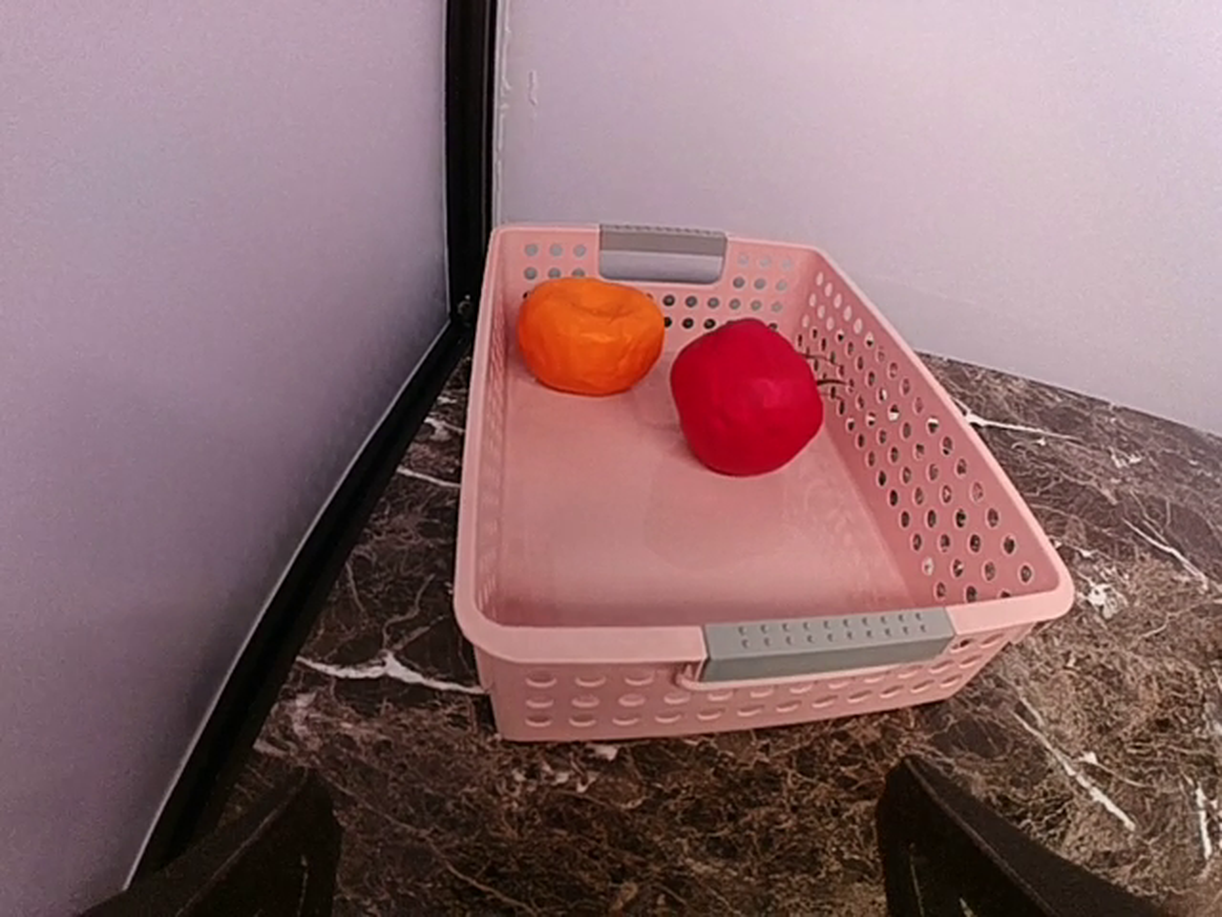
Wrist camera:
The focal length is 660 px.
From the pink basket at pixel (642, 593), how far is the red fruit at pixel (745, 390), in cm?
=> About 10.2 centimetres.
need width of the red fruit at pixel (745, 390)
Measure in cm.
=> About 7.0 centimetres, judging by the image.
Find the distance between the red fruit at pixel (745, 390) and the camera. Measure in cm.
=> 29.2 centimetres from the camera.
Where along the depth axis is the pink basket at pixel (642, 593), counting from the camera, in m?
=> Maybe 0.278 metres.
